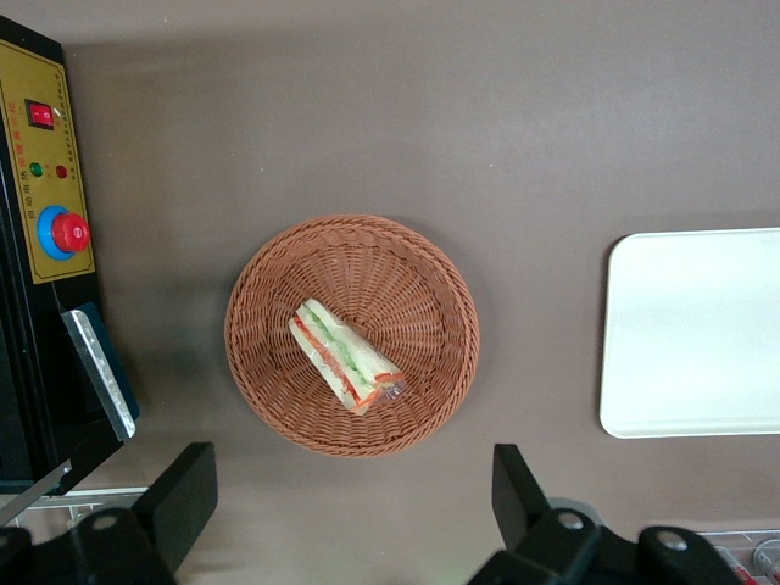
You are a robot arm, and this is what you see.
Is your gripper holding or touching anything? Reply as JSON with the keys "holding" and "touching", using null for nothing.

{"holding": null, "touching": null}

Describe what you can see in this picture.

A round wicker basket with a sandwich in it sits on a grey surface, between a black machine with a yellow control panel on the left and a flat white rectangular tray on the right, with black gripper parts along the bottom edge.

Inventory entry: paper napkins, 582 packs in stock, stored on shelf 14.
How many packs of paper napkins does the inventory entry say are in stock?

The entry says there are 582 packs in stock.

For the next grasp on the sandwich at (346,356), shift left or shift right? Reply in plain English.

Easy: left.

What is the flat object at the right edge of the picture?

A white rectangular tray

